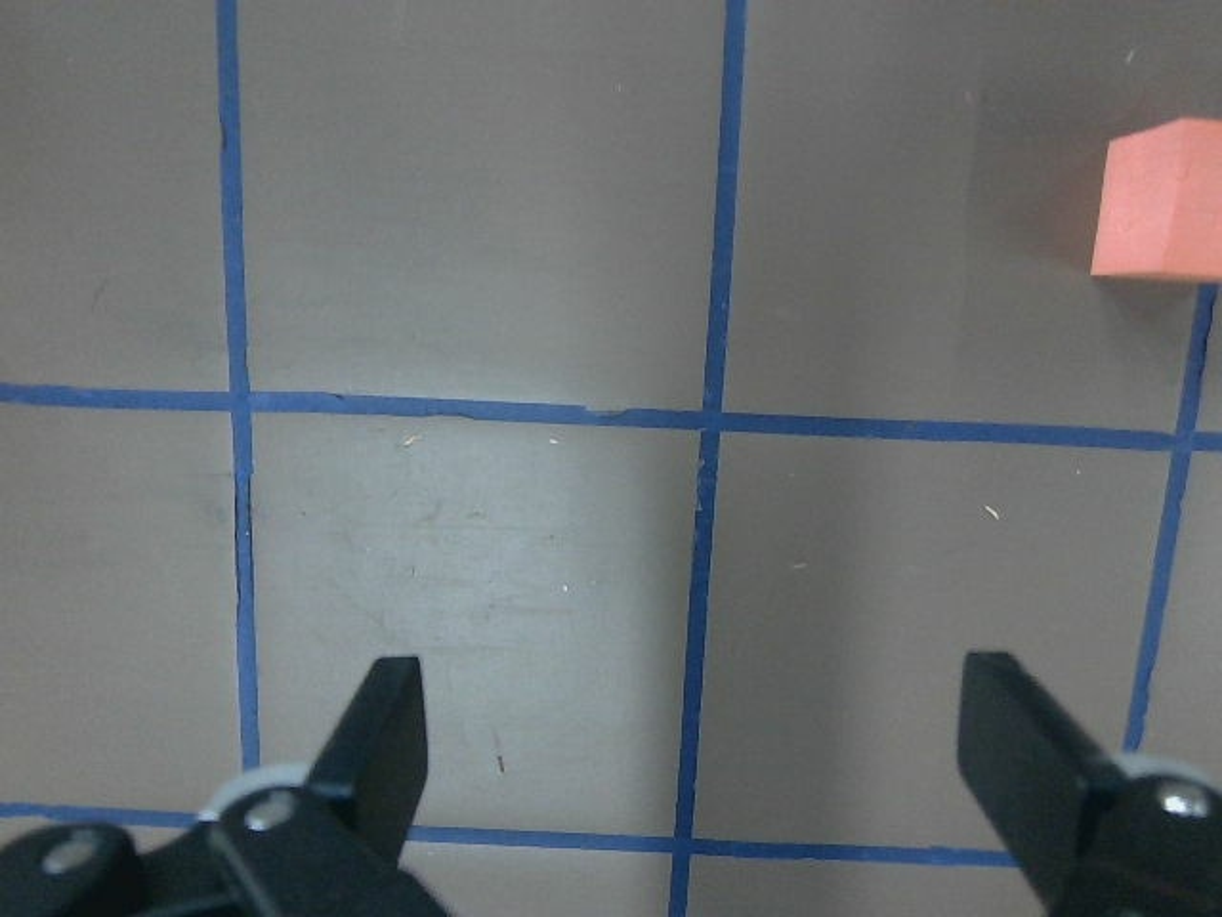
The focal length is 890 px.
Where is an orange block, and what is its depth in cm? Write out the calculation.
Pixel: (1163, 201)
Edge pixels: (1155, 280), (1165, 123)
Size in the image = √((1165 - 1155)² + (280 - 123)²) = 157 px
Actual size ≈ 6.8 cm
Depth = focal length × actual size / size in the image = 890 × 6.8 / 157 = 38.5 cm
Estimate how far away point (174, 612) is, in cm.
47.6
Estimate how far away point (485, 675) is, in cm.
48.1
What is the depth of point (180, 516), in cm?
46.7
